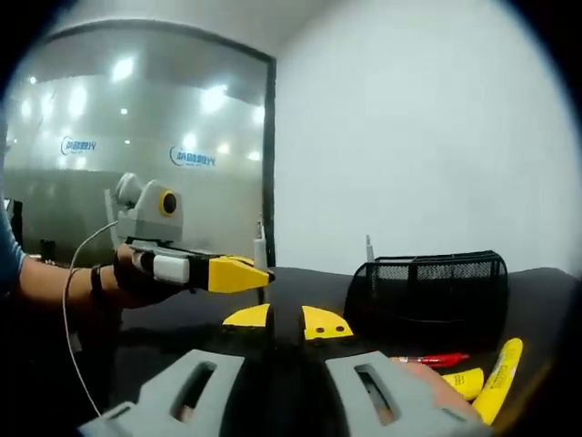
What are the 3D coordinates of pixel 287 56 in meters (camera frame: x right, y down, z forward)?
(-0.008, -1.182, 1.051)

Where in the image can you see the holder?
(427, 291)

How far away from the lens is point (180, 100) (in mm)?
764

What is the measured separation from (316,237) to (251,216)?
38.2 cm

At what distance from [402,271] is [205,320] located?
323 millimetres

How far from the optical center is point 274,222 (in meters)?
1.03

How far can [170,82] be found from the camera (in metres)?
0.71

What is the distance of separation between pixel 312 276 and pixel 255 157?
28.18 inches

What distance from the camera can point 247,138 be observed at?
1020 millimetres

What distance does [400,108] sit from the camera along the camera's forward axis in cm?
51.5

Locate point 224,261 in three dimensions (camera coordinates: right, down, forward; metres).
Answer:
(-0.050, 0.034, 0.139)

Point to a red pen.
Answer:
[432,360]

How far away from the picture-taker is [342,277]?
2.103 feet

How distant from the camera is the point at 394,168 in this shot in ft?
1.82

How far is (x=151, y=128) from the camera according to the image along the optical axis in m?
0.68

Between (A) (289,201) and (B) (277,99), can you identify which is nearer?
(A) (289,201)

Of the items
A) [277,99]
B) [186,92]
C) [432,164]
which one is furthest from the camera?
[277,99]

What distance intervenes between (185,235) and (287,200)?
52.5 centimetres

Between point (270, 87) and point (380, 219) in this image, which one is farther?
point (270, 87)

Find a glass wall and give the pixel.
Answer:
(136, 137)
